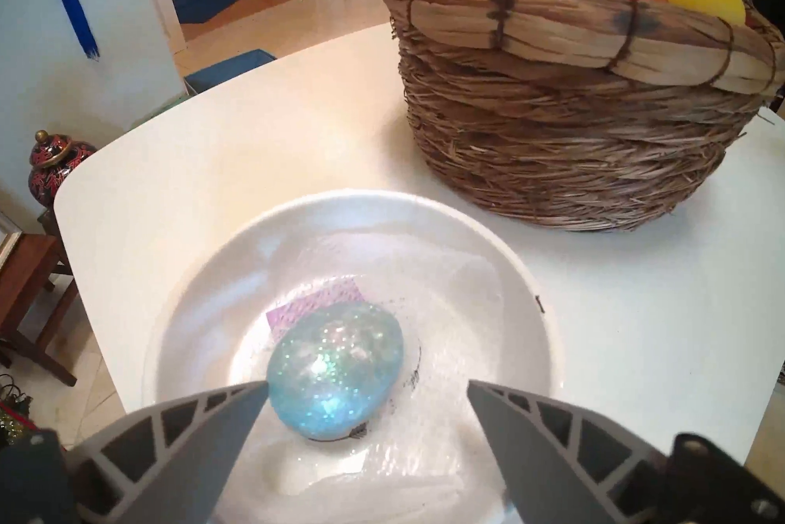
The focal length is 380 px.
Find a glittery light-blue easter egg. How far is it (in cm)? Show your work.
Location: (334, 366)
Edges: (282, 420), (389, 313)
Size in the image = √((389 − 282)² + (420 − 313)²) = 151 px
Real size ≈ 5.2 cm
Depth = focal length × real size ÷ size in the image = 380 × 5.2 ÷ 151 = 13.1 cm
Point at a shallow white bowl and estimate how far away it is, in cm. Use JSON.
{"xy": [373, 507], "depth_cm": 12.5}
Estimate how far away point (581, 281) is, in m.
0.195
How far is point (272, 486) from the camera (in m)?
0.131
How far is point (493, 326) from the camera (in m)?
0.150
